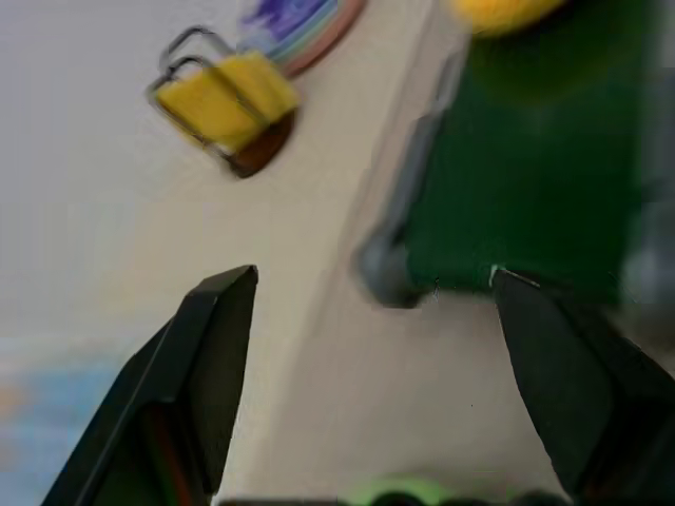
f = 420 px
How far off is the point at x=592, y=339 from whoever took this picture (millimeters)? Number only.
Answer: 68
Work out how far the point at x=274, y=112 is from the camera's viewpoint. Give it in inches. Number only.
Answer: 14.9
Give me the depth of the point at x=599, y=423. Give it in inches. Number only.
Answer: 2.5
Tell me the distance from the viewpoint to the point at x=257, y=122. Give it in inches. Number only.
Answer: 14.9
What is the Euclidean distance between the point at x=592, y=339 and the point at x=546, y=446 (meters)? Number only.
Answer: 0.025
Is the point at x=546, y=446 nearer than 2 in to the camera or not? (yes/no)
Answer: No
